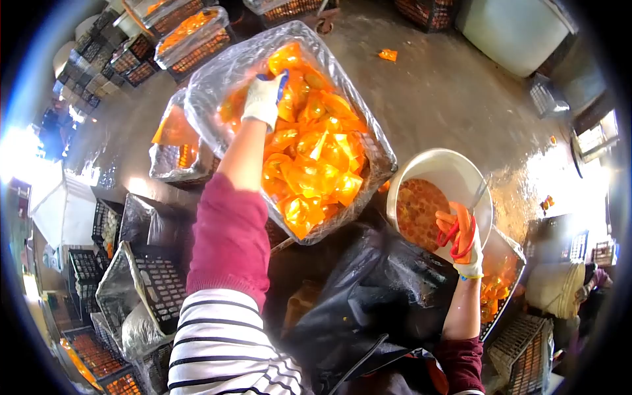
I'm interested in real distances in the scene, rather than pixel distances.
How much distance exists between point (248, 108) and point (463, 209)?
453 mm

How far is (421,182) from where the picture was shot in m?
0.66

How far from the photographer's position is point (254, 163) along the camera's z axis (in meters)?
0.30

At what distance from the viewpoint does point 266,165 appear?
0.43m

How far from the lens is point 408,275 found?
1.054 feet

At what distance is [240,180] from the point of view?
0.29 m

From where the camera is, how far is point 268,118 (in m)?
0.33

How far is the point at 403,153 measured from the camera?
0.87 meters

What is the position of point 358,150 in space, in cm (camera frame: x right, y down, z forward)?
(10.7, -10.8, 50.9)

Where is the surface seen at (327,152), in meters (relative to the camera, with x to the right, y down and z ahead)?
(0.022, -0.087, 0.437)

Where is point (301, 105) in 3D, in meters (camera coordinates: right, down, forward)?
(-0.038, -0.211, 0.461)

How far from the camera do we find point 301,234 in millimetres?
447

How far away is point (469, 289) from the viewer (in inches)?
10.60
